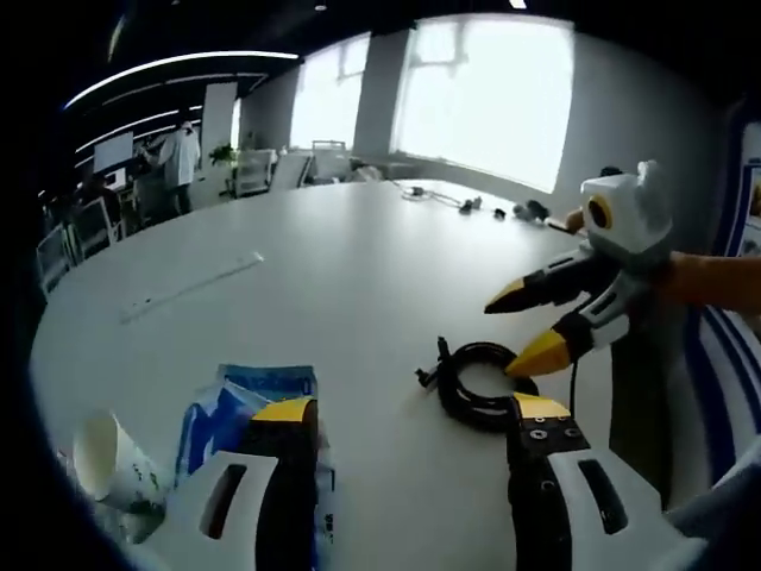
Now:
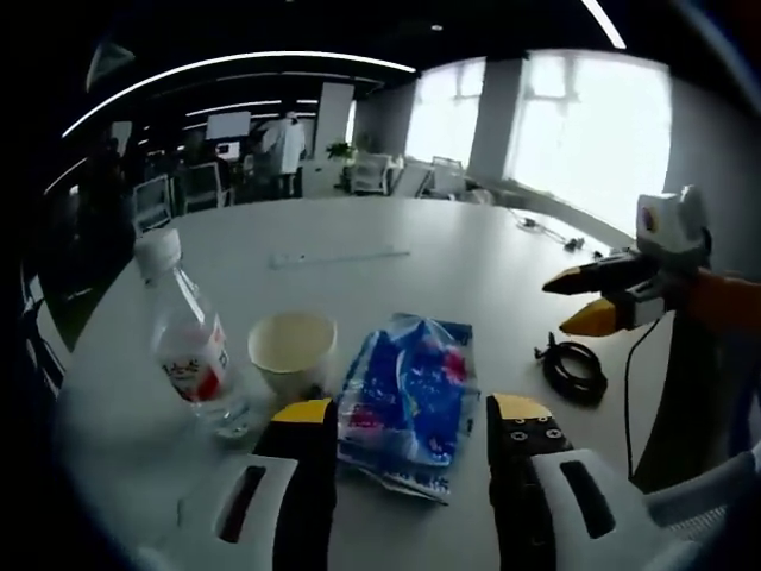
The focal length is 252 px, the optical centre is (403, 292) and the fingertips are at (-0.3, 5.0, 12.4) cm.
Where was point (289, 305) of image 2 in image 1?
[133, 370]
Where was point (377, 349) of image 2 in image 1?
[195, 431]
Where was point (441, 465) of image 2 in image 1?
out of view
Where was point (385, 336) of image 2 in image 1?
[201, 410]
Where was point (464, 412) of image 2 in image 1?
[320, 503]
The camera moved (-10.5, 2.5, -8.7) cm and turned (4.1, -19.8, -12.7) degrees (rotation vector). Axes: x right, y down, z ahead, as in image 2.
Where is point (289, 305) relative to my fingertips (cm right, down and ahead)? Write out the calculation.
Same point in image 1: (133, 370)
Lens distortion: too large to triangulate
Estimated depth ≈ 33.5 cm
Right of the camera ≈ -16.3 cm
Down from the camera ≈ 1.9 cm
From the fingertips = (right, down, depth) - fingertips = (-16.3, 1.9, 33.5) - (-0.3, 5.0, 12.4) = (-16.0, -3.1, 21.1) cm
Between the fingers? no
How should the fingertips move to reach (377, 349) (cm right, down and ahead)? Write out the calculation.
Same point in image 1: (195, 431)
Lens distortion: too large to triangulate
Estimated depth ≈ 25.1 cm
Right of the camera = (x - centre x) · depth / focal length = (377 - 403) · 25.1 / 252 = -2.6 cm
Down from the camera = (y - centre y) · depth / focal length = (349 - 292) · 25.1 / 252 = 5.7 cm
From the fingertips = (right, down, depth) - fingertips = (-2.6, 5.7, 25.1) - (-0.3, 5.0, 12.4) = (-2.3, 0.7, 12.7) cm
Between the fingers? no
